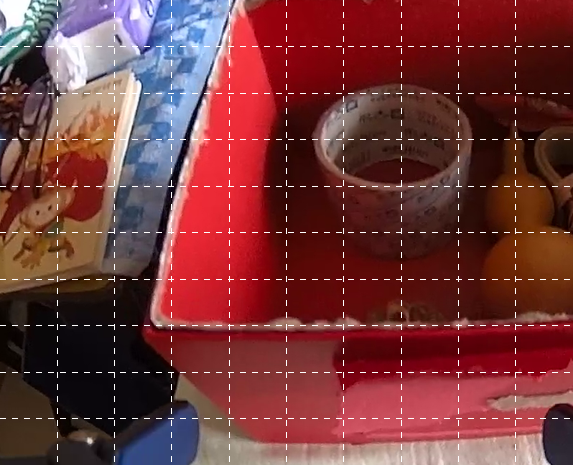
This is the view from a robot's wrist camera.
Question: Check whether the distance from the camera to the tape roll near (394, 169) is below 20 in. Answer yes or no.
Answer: Yes.

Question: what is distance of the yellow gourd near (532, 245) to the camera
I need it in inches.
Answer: 8.6 in.

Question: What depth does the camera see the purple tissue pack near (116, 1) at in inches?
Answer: 18.8 in.

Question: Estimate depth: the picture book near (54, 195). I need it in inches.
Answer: 15.8 in.

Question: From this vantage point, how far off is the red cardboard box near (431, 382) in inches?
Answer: 6.1 in.

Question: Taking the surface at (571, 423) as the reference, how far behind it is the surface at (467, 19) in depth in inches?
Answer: 5.7 in.

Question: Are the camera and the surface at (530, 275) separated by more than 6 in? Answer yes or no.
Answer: Yes.

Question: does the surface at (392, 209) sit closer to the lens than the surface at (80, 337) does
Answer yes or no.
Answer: Yes.

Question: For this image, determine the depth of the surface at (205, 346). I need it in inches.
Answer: 6.0 in.

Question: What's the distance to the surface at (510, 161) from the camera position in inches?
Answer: 11.1 in.

